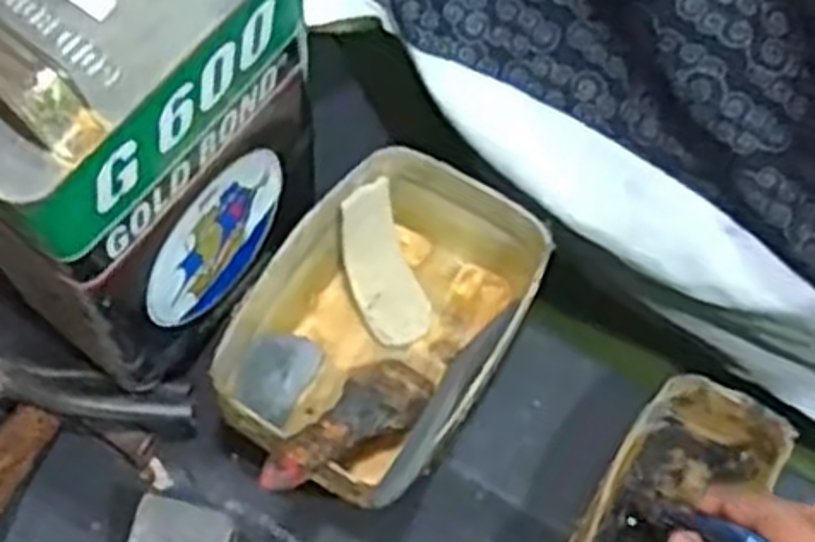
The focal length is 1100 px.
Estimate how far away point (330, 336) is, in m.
0.562
